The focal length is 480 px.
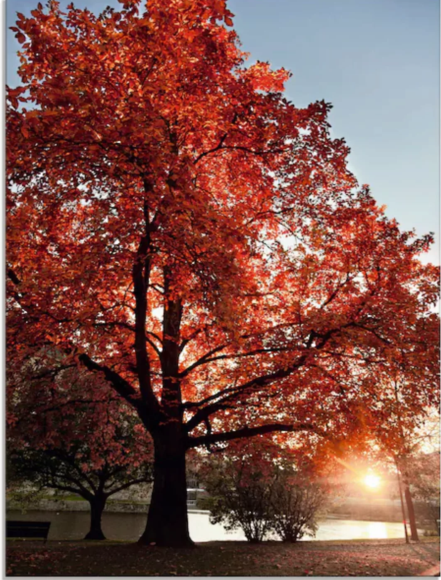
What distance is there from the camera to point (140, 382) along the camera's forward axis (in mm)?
7703

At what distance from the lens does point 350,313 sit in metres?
7.51

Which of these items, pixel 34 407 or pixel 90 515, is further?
pixel 90 515

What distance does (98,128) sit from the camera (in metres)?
4.85

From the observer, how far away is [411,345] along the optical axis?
676cm

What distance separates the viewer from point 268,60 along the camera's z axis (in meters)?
6.37

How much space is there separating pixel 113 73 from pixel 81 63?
374 millimetres

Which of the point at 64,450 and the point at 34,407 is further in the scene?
the point at 64,450

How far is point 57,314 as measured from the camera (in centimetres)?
631

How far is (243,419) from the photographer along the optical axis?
893cm

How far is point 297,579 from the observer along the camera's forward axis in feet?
17.5

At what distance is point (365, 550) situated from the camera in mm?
8306

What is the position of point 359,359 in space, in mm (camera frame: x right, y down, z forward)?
(2148, 1073, 7438)

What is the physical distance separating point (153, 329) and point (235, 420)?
7.69 ft

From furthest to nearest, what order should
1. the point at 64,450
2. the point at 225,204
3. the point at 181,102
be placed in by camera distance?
the point at 64,450
the point at 225,204
the point at 181,102

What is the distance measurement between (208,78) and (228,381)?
4987 millimetres

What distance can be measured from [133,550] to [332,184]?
6477 millimetres

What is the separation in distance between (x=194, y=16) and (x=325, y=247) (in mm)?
4014

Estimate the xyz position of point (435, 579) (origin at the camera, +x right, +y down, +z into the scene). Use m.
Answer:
(2.41, 3.23, 5.40)

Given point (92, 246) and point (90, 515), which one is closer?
point (92, 246)

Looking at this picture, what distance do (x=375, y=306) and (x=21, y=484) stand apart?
11011 mm

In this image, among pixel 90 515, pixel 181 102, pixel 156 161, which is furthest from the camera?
pixel 90 515

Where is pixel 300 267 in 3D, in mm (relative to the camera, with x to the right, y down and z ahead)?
(1316, -367, 7983)
